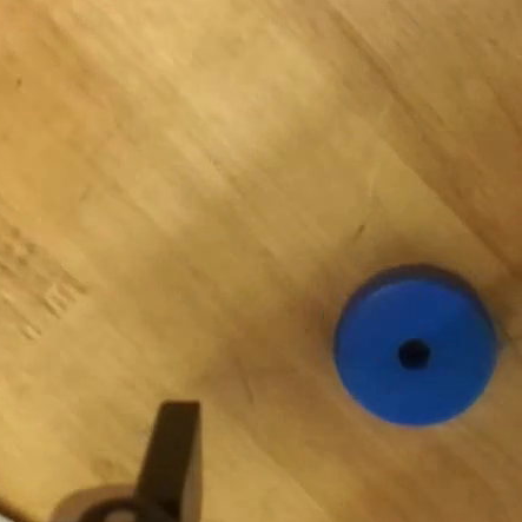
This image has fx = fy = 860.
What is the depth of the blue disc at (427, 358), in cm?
20.4
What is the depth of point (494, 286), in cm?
20.4
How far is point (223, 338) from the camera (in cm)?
21.7
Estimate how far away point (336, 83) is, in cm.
19.6
